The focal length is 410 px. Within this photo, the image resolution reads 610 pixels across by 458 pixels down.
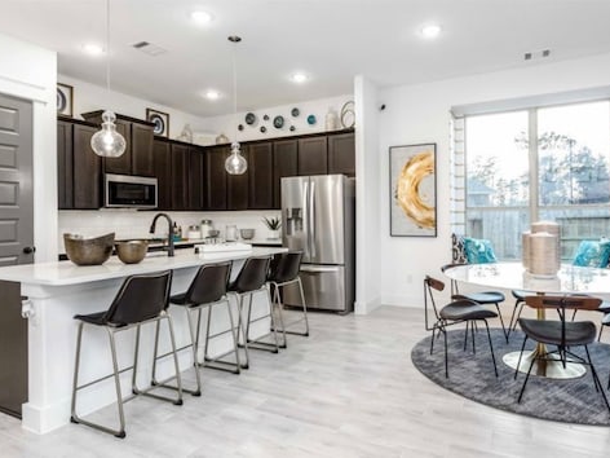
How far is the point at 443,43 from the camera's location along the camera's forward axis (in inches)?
160

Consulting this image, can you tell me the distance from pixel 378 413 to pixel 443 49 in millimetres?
3650

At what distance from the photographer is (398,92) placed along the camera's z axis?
545 centimetres

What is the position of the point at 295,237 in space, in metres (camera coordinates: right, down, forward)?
(-0.11, 0.11, 5.45)

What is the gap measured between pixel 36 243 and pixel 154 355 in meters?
2.15

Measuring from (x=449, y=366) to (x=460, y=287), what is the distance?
210 centimetres

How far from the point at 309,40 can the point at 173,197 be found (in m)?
3.19

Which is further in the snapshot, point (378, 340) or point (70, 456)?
point (378, 340)

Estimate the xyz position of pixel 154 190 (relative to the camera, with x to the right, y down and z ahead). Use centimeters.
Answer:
(-202, -52, 572)

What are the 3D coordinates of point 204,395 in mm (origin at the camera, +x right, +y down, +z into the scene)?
(-677, 1139, 2867)

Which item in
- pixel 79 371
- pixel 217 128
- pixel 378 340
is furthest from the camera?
pixel 217 128

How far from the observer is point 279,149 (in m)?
6.01

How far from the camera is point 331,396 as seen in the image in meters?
2.77

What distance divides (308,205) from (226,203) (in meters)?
1.78

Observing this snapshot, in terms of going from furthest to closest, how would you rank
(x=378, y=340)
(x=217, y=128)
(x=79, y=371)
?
(x=217, y=128)
(x=378, y=340)
(x=79, y=371)

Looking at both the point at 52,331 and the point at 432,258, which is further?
the point at 432,258

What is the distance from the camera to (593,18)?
11.4 ft

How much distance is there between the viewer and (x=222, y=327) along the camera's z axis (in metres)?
3.75

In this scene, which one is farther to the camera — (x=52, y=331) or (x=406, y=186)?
(x=406, y=186)

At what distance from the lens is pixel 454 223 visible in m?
5.17

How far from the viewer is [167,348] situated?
127 inches

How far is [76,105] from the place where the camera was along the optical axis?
17.3 feet

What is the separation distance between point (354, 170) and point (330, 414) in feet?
11.5
